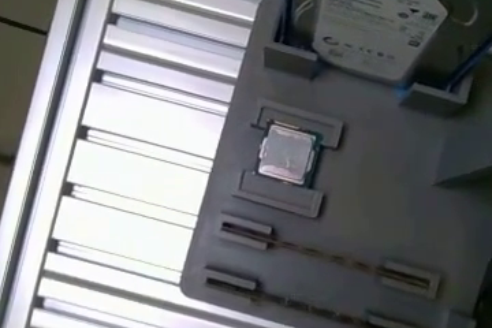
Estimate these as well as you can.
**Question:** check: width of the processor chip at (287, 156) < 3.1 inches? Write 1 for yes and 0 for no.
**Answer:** 1

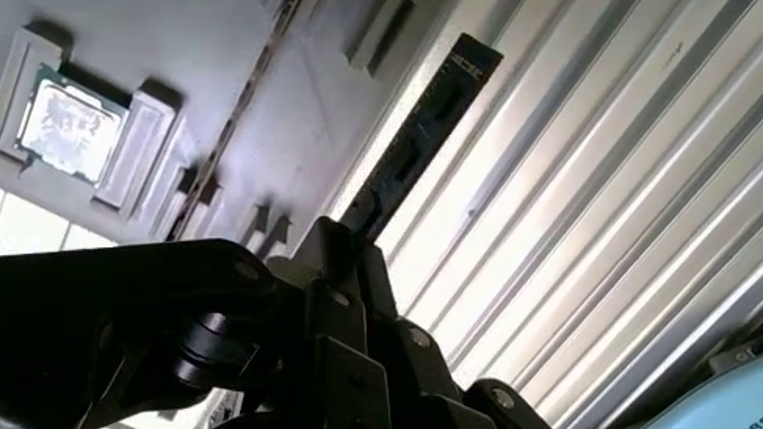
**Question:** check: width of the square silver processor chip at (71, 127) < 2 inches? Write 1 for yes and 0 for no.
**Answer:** 1

